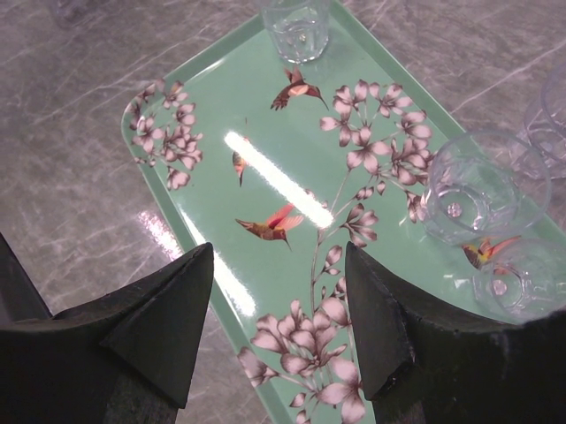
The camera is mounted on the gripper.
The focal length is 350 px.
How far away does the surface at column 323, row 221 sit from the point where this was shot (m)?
About 0.359 m.
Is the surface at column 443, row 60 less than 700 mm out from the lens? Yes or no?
Yes.
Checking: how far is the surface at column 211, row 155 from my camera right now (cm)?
About 40.4 cm.
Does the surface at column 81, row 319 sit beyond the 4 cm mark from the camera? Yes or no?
Yes.
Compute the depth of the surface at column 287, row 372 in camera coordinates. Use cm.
About 32.7 cm.
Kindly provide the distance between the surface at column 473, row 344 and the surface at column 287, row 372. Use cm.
About 31.6 cm.
